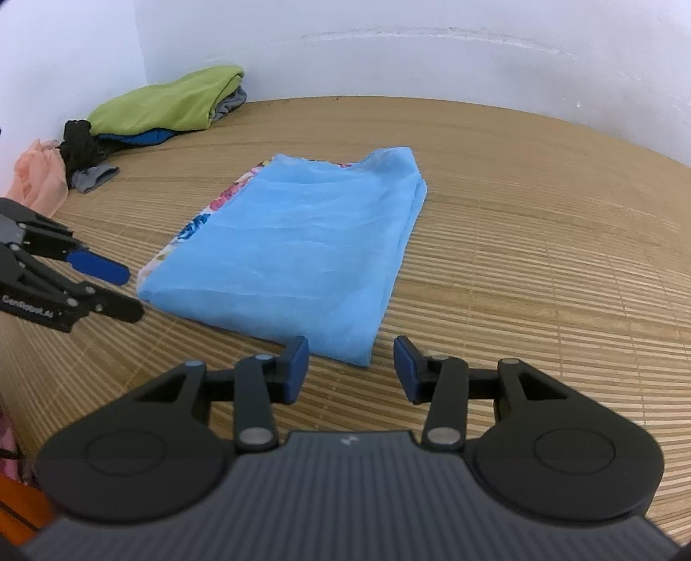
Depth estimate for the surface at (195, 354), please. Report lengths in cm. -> Roughly 17.9 centimeters from the viewpoint.
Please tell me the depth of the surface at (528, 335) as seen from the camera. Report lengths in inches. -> The depth is 6.9 inches.
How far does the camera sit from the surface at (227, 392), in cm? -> The depth is 8.8 centimeters.
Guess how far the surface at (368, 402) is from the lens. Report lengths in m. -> Estimated at 0.153 meters.
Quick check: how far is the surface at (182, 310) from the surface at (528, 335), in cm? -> About 22.0 centimeters, straight-line.
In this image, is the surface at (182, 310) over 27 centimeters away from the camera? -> No
